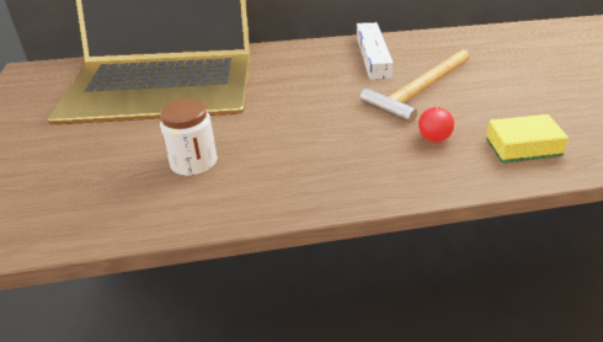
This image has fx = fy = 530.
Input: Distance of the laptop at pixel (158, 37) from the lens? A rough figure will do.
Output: roughly 1123mm
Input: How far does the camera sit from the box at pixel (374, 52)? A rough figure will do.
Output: roughly 1059mm
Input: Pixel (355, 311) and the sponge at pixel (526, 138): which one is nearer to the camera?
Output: the sponge at pixel (526, 138)
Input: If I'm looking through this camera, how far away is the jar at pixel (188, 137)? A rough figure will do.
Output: roughly 788mm
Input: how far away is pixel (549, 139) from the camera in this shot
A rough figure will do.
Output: roughly 791mm
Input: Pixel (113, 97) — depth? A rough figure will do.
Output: roughly 1014mm
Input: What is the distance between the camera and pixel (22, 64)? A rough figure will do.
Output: roughly 1167mm
